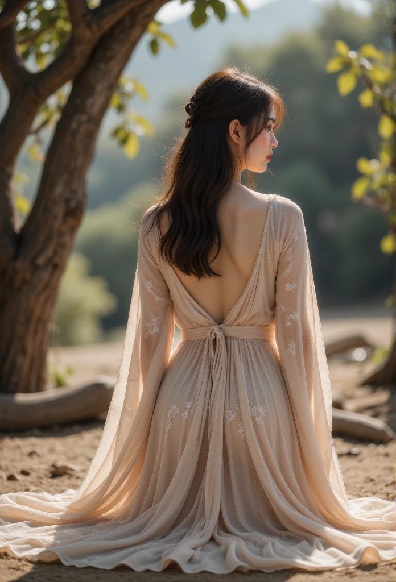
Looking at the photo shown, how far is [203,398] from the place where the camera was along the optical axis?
2445 mm

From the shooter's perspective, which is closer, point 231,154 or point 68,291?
point 231,154

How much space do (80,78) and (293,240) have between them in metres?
2.40

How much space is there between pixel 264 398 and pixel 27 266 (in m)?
2.33

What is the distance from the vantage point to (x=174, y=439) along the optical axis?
8.07 ft

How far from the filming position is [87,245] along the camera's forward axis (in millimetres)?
37250

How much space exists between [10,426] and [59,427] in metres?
0.33

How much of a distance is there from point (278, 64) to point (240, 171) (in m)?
35.8

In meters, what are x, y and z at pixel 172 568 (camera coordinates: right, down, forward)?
(-0.08, 0.87, 2.13)

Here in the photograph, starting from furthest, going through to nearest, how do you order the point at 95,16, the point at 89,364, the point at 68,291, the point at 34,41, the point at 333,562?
the point at 68,291
the point at 89,364
the point at 34,41
the point at 95,16
the point at 333,562

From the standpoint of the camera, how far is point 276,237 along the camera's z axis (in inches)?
94.4

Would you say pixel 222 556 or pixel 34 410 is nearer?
pixel 222 556

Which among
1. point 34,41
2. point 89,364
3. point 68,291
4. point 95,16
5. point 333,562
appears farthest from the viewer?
point 68,291

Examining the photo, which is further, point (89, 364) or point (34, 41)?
point (89, 364)

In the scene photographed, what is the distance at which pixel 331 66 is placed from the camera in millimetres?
4828

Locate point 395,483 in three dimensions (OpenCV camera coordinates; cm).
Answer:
(89, 87, 309)

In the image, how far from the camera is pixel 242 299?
245 centimetres

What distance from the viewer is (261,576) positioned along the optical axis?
2068mm

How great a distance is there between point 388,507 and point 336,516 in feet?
0.88

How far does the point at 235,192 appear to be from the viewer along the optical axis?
242cm

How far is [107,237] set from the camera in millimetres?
37250

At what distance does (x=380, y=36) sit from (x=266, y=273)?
31831mm

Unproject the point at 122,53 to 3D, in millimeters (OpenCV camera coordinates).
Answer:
(-459, -1440, 4133)
